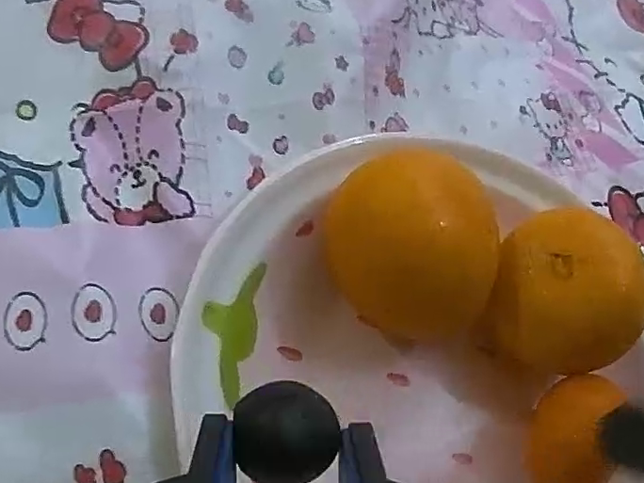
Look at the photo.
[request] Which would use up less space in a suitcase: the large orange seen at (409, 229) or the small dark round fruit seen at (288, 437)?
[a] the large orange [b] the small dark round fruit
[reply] [b] the small dark round fruit
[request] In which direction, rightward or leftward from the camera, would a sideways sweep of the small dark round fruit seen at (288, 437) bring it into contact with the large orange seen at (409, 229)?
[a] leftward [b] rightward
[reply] [b] rightward
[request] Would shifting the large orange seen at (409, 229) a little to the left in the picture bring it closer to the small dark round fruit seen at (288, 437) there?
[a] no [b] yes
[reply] [b] yes
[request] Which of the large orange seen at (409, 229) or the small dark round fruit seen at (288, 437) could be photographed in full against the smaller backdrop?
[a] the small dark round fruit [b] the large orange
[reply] [a] the small dark round fruit
